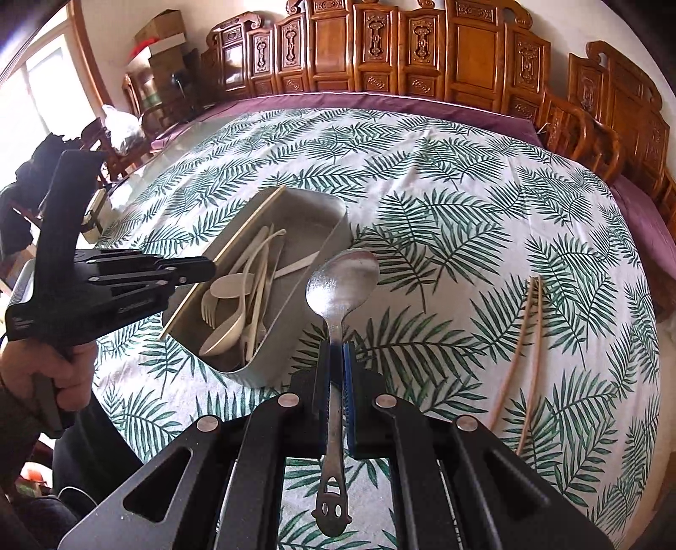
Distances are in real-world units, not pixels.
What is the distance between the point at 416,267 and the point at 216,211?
31.9 centimetres

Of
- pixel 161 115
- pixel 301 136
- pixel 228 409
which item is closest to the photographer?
pixel 228 409

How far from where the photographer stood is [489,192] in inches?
12.99

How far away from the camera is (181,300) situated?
0.223 m

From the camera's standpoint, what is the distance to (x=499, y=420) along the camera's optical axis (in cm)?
17.3

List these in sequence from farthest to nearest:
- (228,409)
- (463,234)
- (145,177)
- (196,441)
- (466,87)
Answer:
(466,87) → (145,177) → (463,234) → (228,409) → (196,441)

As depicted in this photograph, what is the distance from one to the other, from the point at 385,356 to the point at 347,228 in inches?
5.35

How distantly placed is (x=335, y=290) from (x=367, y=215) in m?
0.212

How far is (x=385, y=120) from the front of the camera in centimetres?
50.3

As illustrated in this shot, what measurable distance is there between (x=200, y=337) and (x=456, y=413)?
259mm

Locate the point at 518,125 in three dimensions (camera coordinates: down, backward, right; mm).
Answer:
(-644, -707, 733)

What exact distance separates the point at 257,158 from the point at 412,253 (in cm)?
37.3

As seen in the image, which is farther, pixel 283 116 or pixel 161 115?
pixel 161 115

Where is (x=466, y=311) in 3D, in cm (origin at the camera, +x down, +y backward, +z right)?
(2.6, -23.6, 12.9)

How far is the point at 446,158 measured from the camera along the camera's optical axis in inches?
15.41

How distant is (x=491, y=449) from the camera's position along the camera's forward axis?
0.054m

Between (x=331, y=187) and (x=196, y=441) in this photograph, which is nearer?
(x=196, y=441)

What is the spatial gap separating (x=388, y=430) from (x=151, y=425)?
0.275m

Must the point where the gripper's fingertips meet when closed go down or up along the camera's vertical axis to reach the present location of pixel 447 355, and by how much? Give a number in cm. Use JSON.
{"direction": "down", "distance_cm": 2.7}

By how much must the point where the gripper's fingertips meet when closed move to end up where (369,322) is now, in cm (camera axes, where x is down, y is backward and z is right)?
(-0.2, -11.5, 3.0)

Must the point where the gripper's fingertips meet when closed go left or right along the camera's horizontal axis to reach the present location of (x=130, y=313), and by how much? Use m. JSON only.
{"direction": "left", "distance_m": 0.116}

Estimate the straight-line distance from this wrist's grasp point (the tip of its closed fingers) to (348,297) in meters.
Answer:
0.031

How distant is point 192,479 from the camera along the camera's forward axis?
0.144 feet

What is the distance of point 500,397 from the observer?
0.184 metres

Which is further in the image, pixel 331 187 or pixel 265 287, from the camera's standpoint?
pixel 331 187

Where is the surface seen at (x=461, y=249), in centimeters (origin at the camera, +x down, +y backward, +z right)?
(-4.2, -27.8, 14.6)

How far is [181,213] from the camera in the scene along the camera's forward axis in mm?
398
